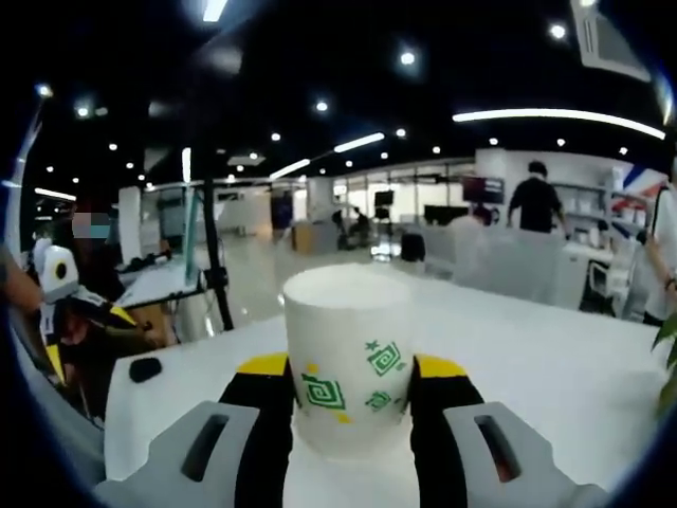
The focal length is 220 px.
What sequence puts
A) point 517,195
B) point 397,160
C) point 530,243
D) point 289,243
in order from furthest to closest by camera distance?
point 289,243, point 397,160, point 517,195, point 530,243

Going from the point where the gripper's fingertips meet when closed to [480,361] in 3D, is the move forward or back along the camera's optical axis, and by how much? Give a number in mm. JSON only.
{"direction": "forward", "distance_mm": 262}

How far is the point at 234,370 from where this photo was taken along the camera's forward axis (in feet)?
1.28

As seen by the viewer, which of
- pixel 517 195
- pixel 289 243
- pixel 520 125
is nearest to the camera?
pixel 517 195

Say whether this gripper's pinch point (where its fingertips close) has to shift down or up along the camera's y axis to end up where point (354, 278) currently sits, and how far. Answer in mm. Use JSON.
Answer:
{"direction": "up", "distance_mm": 46}

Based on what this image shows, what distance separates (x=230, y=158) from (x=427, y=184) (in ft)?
16.31

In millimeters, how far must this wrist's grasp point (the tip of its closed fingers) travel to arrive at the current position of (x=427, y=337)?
457

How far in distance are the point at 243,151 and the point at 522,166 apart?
6.08 meters

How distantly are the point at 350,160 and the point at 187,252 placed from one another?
5857 mm

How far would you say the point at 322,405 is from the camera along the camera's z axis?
0.08 metres

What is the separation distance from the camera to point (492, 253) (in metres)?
0.79

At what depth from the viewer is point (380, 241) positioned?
18.575ft

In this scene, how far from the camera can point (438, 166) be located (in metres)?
5.01

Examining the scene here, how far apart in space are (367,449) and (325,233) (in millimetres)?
5329

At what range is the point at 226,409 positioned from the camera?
0.181ft

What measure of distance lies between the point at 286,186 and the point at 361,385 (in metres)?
6.10

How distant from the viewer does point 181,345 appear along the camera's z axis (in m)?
0.44

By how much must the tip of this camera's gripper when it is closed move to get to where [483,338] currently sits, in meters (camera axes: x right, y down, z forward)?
(0.333, 0.152, 0.347)

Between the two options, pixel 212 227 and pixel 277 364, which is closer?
pixel 277 364

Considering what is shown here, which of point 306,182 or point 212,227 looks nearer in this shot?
point 212,227

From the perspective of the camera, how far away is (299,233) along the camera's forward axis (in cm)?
530.3

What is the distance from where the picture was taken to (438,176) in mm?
5032

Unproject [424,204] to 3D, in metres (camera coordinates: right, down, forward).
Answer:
(1.802, -1.262, 5.072)

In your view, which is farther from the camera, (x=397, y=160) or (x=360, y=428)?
(x=397, y=160)

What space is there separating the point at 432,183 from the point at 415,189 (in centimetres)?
47.9

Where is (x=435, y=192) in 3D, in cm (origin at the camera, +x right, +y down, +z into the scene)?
(214.6, -163.6, 516.8)

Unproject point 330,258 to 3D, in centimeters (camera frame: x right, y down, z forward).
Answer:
(-41.5, 3.0, 488.9)
